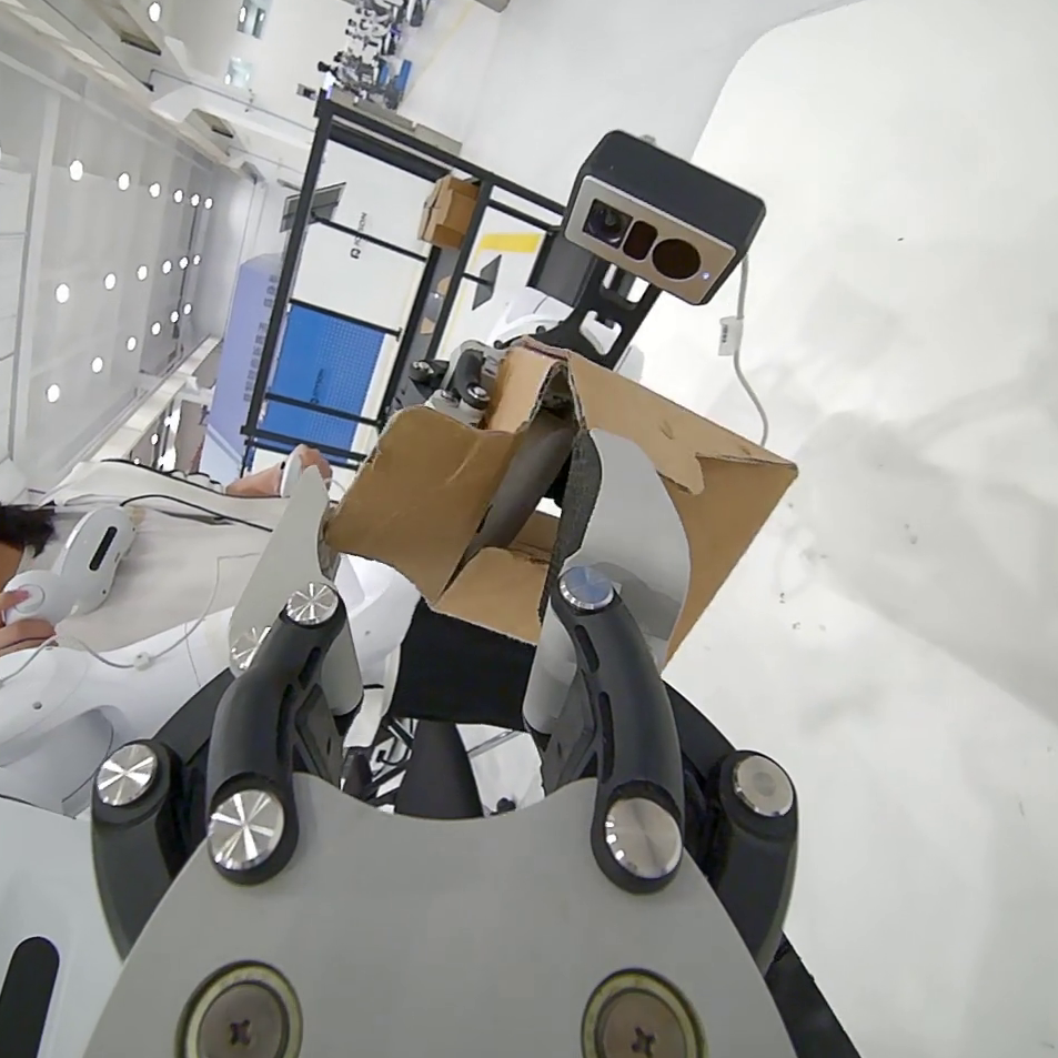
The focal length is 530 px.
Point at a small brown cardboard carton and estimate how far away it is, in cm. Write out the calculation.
Pixel: (451, 203)
Opposite edges: (436, 245), (459, 178)
Size in pixels = √((459 − 436)² + (245 − 178)²) = 71 px
Real size ≈ 18.6 cm
Distance from the camera = focal length × real size ÷ size in pixels = 530 × 18.6 ÷ 71 = 138.8 cm
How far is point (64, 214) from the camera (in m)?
4.264
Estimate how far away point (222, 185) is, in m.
5.443
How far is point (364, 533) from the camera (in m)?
0.144
